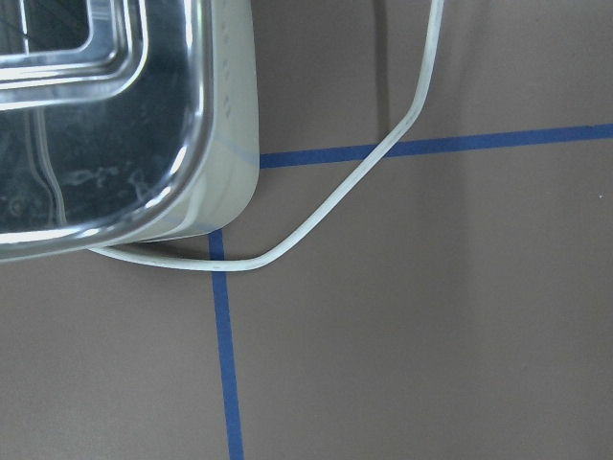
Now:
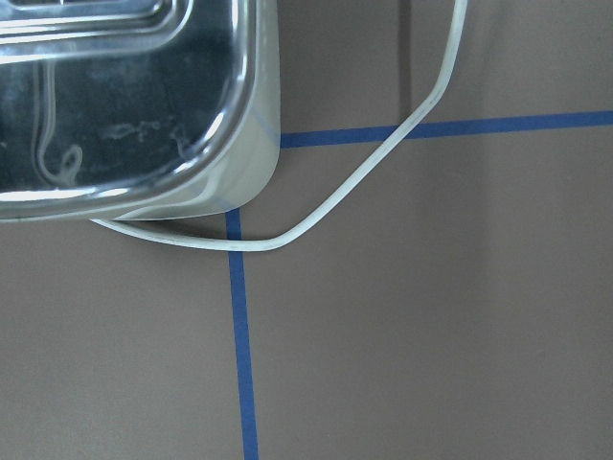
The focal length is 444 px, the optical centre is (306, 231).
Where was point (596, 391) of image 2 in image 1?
[580, 404]
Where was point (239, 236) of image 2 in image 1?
[223, 256]
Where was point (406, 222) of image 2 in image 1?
[387, 239]
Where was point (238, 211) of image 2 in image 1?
[220, 231]
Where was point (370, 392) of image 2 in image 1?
[354, 408]
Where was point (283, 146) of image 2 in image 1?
[263, 166]
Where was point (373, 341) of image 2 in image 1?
[356, 358]
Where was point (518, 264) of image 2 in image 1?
[499, 279]
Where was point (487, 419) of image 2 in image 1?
[471, 433]
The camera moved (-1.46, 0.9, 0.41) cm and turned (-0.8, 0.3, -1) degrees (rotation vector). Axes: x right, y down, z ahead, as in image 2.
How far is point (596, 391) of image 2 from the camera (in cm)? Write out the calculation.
Match in image 1: (580, 404)
Lens distortion: small
Without the rotation = (580, 404) rotated by (0.8, -0.3, 1) degrees = (572, 401)
Parallax in x = 572 - 596 = -24 px
Pixels from centre = 572 - 306 = 266 px
Depth = (focal length * move right - pixels from centre * move ahead) / parallax = (444 * (-1.46) - 266 * 0.41) / (-24) = (-648.24 - 109.06) / (-24) = -757.3 / (-24) = 31.6 cm
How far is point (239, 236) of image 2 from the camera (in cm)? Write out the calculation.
Match in image 1: (223, 256)
Lens distortion: small
Without the rotation = (223, 256) rotated by (0.8, -0.3, 1) degrees = (220, 248)
Parallax in x = 220 - 239 = -19 px
Pixels from centre = 220 - 306 = -86 px
Depth = (focal length * move right - pixels from centre * move ahead) / parallax = (444 * (-1.46) - (-86) * 0.41) / (-19) = (-648.24 - (-35.26)) / (-19) = -612.98 / (-19) = 32.3 cm
